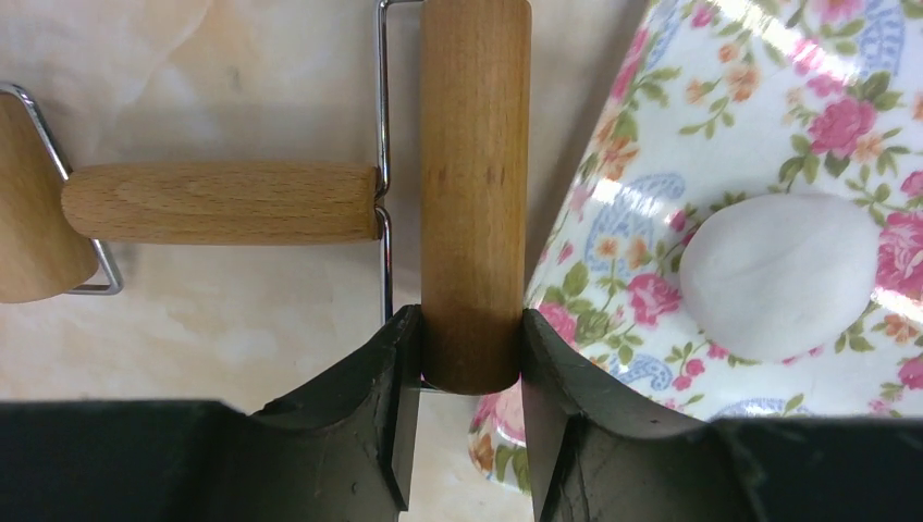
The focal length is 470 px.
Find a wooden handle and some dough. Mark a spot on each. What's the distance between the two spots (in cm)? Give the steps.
Wooden handle: at (476, 29), depth ≈ 11.4 cm
Dough: at (779, 258), depth ≈ 13.5 cm
Offset across the image ≈ 10.5 cm
Depth offset = 13.5 − 11.4 = 2.1 cm
Distance = √(offset across the image² + depth offset²) = √(10.5² + 2.1²) = 10.7 cm
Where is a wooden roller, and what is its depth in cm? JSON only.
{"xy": [49, 263], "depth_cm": 14.9}
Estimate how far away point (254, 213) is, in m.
0.134
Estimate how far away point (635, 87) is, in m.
0.142
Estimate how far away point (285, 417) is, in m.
0.066
